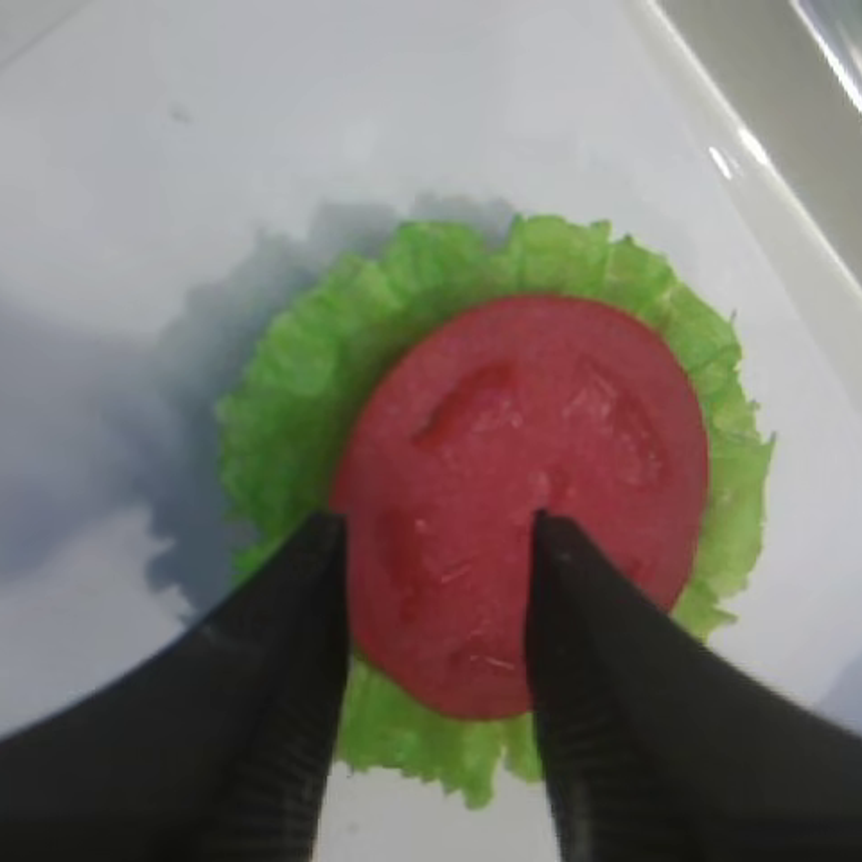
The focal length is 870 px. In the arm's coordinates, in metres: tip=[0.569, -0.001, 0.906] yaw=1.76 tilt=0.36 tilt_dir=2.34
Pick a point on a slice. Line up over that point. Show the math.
Slice: pixel (545, 403)
Spot straight below the gripper: (395, 578)
Gap right in the image: about 0.026 m
Gap up in the image: about 0.028 m
Image right, in the arm's axes = (cos(yaw), sin(yaw)) = (cos(1.76), sin(1.76)) = (-0.188, 0.982)
Image up, in the arm's axes = (-sin(yaw), cos(yaw)) = (-0.982, -0.188)
Move = gap right * image right + gap up * image up = 0.026 * (-0.188, 0.982) + 0.028 * (-0.982, -0.188) = (-0.032, 0.020) m
New position = tip + move = (0.569, -0.001) + (-0.032, 0.020) = (0.537, 0.019) m
Distance to move = sqrt((-0.032)^2 + 0.020^2) = 0.038 m
Lined up before moving (within 0.02 m)? 0.038 >= 0.02, so no
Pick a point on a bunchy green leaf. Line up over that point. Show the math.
Bunchy green leaf: pixel (322, 358)
Spot straight below the gripper: (395, 578)
Gap right in the image: about -0.008 m
Gap up in the image: about 0.034 m
Image right, in the arm's axes = (cos(yaw), sin(yaw)) = (cos(1.76), sin(1.76)) = (-0.188, 0.982)
Image up, in the arm's axes = (-sin(yaw), cos(yaw)) = (-0.982, -0.188)
Move = gap right * image right + gap up * image up = -0.008 * (-0.188, 0.982) + 0.034 * (-0.982, -0.188) = (-0.032, -0.014) m
New position = tip + move = (0.569, -0.001) + (-0.032, -0.014) = (0.537, -0.015) m
Distance to move = sqrt((-0.032)^2 + (-0.014)^2) = 0.035 m
Lined up before moving (within 0.02 m)? 0.035 >= 0.02, so no
